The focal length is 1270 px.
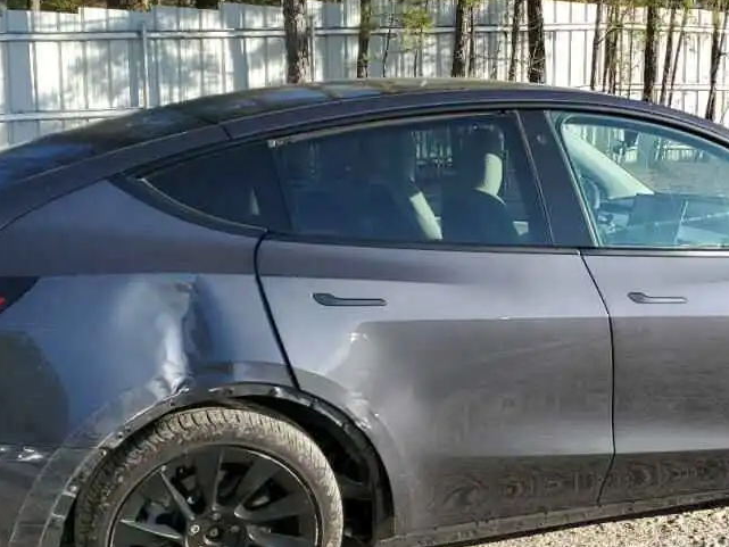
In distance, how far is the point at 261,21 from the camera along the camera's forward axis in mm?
15505

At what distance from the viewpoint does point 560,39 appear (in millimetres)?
16656

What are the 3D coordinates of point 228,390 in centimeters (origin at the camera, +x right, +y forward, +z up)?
(-39, 365, -34)

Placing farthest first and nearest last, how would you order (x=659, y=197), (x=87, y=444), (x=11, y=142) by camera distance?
1. (x=11, y=142)
2. (x=659, y=197)
3. (x=87, y=444)

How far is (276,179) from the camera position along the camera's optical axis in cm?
389

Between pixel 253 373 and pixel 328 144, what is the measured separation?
79 centimetres

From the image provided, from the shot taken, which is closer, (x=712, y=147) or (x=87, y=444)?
(x=87, y=444)

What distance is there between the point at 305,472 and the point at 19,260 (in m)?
1.00

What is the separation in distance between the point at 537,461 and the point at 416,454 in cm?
43

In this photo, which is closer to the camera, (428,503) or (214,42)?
(428,503)

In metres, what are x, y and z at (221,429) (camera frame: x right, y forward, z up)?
(-0.41, 3.64, -0.45)

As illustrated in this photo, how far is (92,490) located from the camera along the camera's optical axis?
359cm

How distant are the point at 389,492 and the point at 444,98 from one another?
1293 mm

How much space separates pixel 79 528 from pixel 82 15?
11988 millimetres

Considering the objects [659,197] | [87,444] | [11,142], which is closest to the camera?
[87,444]

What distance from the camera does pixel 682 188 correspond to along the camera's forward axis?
4420mm

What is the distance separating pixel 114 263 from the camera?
363cm

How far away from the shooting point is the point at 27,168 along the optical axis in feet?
12.6

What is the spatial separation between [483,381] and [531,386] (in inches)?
6.5

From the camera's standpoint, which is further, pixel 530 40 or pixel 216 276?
pixel 530 40

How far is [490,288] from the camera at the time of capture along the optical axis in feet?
13.0

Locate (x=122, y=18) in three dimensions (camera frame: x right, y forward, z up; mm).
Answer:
(-2742, 14904, 2893)

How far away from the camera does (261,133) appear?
3.91 metres
